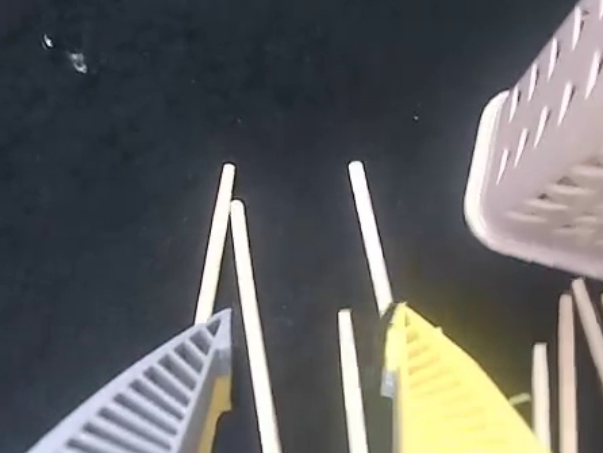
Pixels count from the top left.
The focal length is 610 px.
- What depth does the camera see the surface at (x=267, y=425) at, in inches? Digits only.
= 8.6
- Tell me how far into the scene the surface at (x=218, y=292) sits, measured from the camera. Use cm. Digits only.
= 22.8
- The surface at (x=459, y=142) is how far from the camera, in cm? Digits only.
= 24.9
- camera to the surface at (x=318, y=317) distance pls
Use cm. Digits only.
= 22.8
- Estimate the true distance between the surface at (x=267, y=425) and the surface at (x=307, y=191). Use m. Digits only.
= 0.088
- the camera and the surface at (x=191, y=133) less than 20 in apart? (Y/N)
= Y
